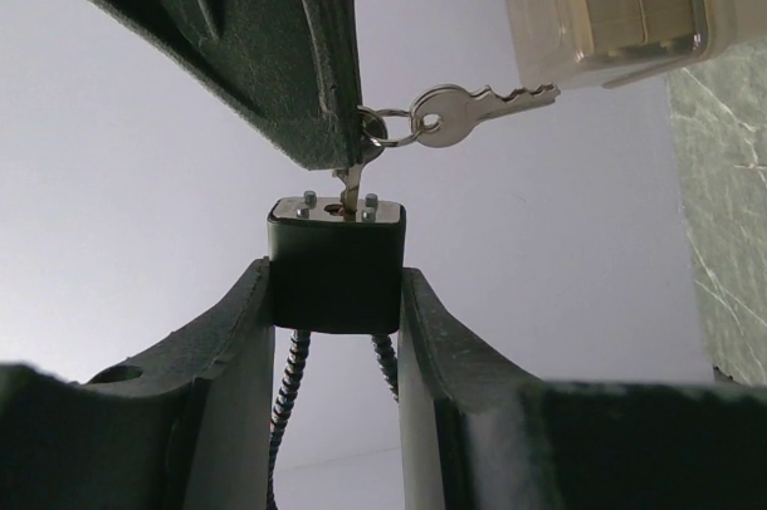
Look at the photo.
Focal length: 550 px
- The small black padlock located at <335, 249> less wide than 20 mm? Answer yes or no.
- no
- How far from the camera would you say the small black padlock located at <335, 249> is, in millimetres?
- Estimated at 129 mm.
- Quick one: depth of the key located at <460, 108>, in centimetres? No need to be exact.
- The camera is 12 cm from the key located at <460, 108>.
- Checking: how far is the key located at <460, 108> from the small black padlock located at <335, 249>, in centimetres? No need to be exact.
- Close to 4 cm.
